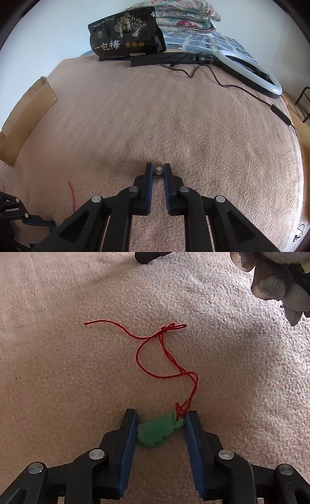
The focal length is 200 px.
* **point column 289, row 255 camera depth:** 8.5 centimetres
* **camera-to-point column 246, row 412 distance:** 12.7 centimetres
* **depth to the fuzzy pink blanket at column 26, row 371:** 12.8 centimetres
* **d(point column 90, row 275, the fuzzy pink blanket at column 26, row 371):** 11.5 centimetres
